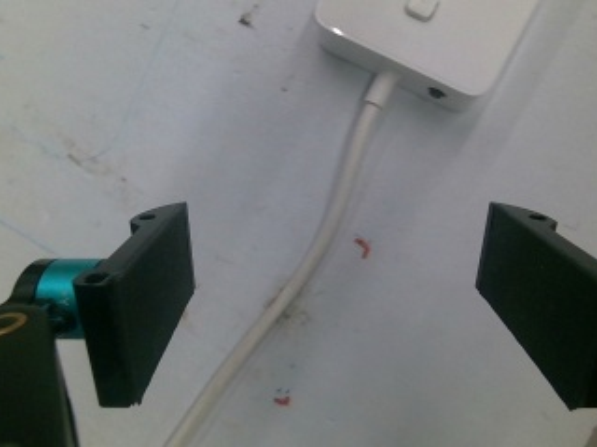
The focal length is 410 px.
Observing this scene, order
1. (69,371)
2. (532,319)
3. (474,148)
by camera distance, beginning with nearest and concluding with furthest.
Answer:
(532,319)
(474,148)
(69,371)

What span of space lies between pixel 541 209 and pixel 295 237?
12.4cm

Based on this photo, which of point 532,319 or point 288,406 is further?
point 288,406

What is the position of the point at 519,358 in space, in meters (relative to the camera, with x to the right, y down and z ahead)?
(0.112, 0.069, 0.203)

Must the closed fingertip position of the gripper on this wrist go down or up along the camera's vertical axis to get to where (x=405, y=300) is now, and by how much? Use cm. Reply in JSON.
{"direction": "down", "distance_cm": 3.3}

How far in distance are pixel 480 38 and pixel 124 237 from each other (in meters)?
0.21

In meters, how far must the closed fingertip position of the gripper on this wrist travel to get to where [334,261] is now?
0.10

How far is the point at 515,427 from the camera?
0.674ft

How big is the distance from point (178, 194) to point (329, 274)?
0.10 m

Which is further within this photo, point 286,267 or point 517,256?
point 286,267

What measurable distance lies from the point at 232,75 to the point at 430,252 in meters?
0.14

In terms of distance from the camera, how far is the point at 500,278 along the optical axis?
0.341 feet

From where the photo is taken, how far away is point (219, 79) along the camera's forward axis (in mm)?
219

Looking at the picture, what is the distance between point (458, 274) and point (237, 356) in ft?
0.41

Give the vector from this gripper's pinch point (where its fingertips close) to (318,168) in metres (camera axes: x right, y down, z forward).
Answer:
(0.000, -0.036, 0.100)

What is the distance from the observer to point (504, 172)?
0.20 m

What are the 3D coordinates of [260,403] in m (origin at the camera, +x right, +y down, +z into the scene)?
(-0.021, 0.100, 0.225)

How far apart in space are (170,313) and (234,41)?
0.555 feet

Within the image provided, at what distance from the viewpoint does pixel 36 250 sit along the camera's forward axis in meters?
0.24

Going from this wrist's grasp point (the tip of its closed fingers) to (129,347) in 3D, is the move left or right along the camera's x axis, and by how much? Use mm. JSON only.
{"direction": "left", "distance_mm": 42}

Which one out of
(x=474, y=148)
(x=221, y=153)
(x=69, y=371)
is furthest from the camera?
(x=69, y=371)

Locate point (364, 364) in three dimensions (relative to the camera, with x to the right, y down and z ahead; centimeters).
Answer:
(3.5, 7.5, 21.5)

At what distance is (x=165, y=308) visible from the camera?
93 mm

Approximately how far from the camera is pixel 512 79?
0.20 metres

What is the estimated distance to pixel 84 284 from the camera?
0.231 feet

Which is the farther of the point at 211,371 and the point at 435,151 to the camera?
the point at 211,371

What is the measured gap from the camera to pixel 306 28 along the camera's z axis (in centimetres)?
21.0
